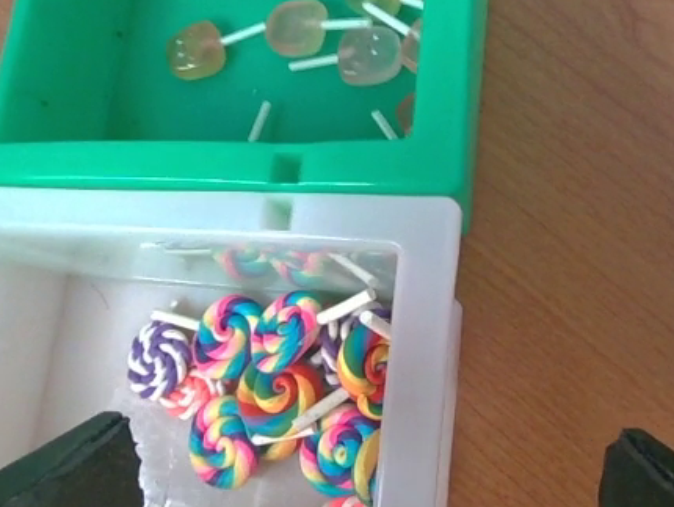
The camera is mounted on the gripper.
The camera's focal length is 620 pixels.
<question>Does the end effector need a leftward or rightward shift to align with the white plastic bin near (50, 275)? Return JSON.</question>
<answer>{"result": "left"}</answer>
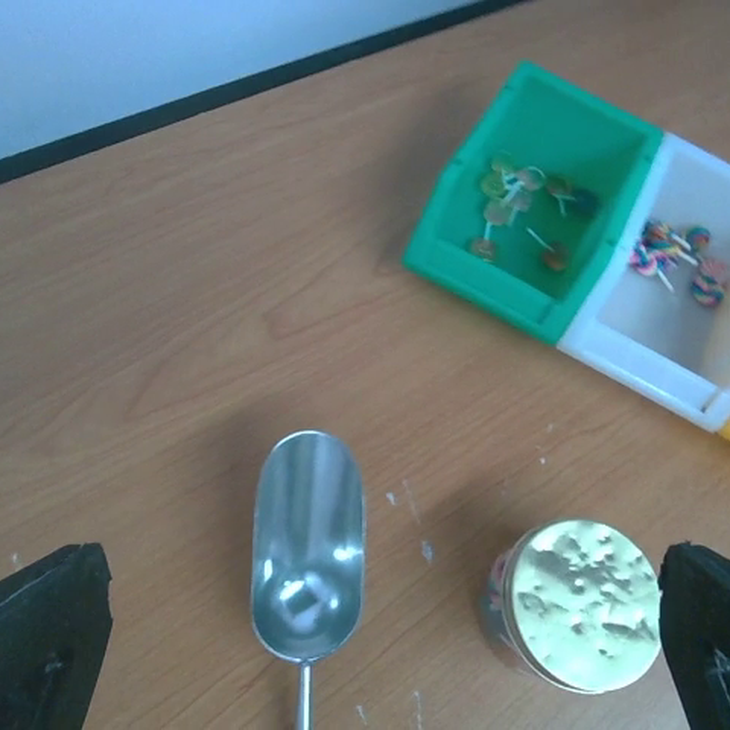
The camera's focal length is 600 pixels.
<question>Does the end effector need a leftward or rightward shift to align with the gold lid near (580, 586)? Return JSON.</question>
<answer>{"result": "right"}</answer>
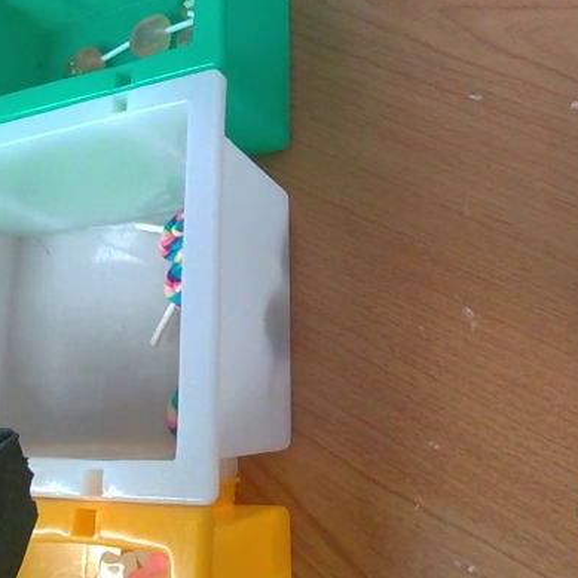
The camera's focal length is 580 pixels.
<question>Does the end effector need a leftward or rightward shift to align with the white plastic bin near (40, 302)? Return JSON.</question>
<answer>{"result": "left"}</answer>
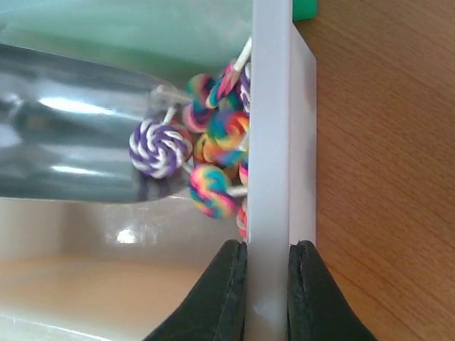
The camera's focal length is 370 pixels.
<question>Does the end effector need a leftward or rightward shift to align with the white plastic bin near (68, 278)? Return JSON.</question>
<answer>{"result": "left"}</answer>
